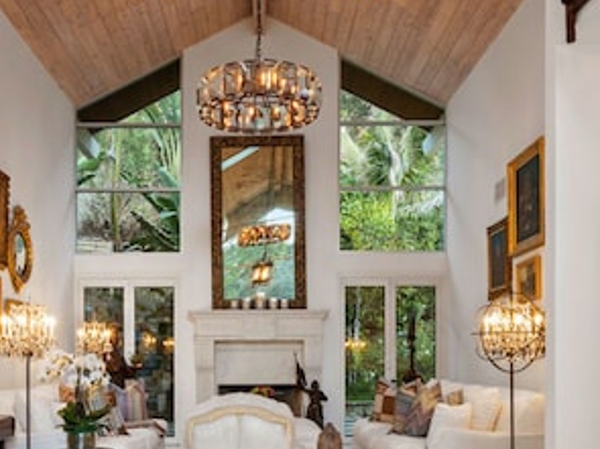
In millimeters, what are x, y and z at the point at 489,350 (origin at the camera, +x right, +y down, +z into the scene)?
(1424, 954, 7323)

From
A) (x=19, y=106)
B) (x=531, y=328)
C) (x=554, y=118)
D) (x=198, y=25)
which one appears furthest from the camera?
(x=198, y=25)

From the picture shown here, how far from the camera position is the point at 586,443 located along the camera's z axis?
15.3ft

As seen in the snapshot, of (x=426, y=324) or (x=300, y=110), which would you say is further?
(x=426, y=324)

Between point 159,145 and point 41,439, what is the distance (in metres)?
5.36

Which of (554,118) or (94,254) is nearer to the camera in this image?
(554,118)

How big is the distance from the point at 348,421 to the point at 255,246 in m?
2.38

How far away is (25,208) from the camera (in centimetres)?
936

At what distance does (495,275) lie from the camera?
9354 mm

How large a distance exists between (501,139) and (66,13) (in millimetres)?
4251

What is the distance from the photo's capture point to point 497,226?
931cm

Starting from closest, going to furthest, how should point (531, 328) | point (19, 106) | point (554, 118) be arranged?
point (554, 118)
point (531, 328)
point (19, 106)

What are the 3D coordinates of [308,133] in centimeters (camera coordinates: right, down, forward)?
(9, -111, 1178)

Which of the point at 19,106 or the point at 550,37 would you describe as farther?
the point at 19,106

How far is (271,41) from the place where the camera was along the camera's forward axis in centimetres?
1191

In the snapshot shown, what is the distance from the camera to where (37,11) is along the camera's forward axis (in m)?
8.70

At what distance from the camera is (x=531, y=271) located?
7.79m

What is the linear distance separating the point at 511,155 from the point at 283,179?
142 inches

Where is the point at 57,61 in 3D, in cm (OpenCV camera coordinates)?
(-254, -170, 1005)

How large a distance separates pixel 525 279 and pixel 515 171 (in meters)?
1.02

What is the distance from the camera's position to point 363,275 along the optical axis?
1170 centimetres

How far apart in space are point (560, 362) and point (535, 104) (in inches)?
148

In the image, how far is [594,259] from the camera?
475 cm
